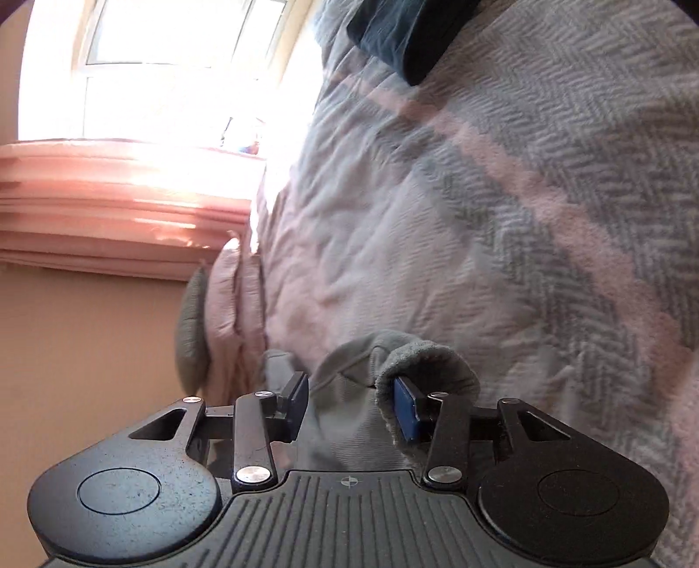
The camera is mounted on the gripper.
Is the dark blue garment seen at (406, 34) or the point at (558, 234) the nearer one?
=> The point at (558, 234).
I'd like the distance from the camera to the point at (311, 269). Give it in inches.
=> Approximately 21.6 inches.
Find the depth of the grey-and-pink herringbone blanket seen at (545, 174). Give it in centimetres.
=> Approximately 13.5 centimetres.
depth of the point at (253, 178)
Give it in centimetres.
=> Approximately 170.8 centimetres.
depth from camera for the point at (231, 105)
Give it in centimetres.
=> Approximately 197.9 centimetres.
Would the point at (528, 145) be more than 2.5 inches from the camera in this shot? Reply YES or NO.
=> YES.
